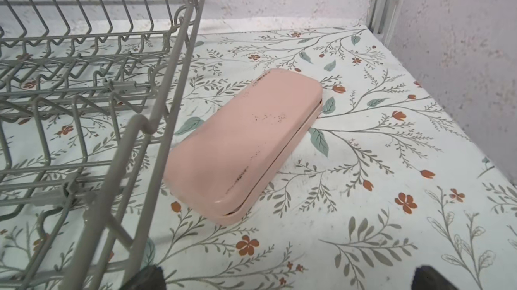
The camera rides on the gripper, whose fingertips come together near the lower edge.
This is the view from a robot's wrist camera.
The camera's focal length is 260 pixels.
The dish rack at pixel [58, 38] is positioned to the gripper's left.
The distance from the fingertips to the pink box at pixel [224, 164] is 105 mm.
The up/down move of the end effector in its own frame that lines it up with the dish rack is 35 mm up.
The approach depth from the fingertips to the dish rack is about 316 mm.
